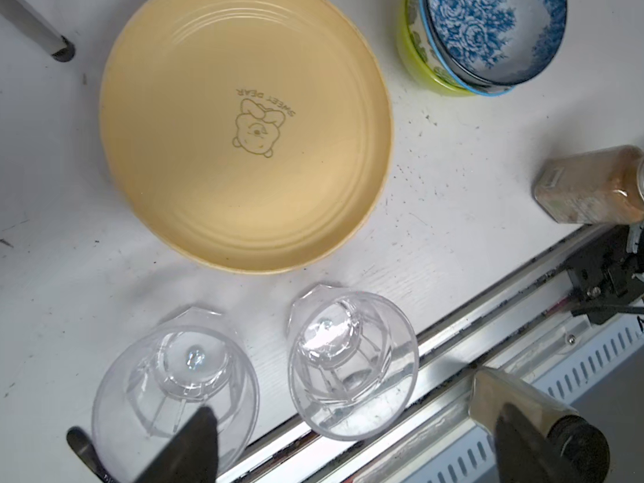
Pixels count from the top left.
Is the gripper to the left or right of the yellow plate seen at (247, 106) in the image? right
which direction does the spice jar have to move sideways to be centered in the pic? left
Vertically in the frame, which direction is the spice jar from the yellow plate seen at (247, 106): down or up? down
